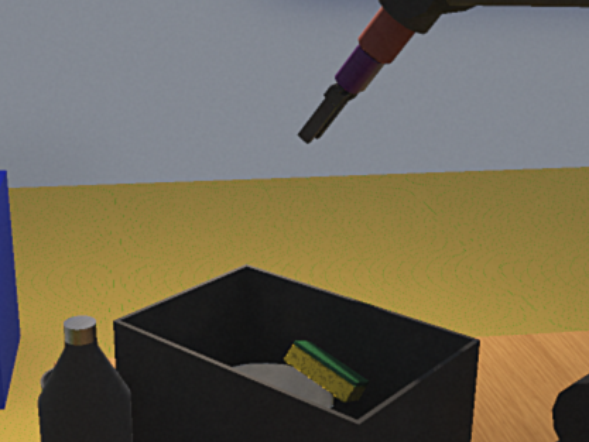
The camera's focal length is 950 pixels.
From where this photo was taken, how far away is the sponge at (326,370)? Give it in centimetres.
122 cm
Report the depth value at the spot at pixel (370,400). Give it in centimetres.
130 cm
Of the spot at pixel (322,300) and the spot at pixel (44,427), which lies nearer to the camera?
The spot at pixel (44,427)
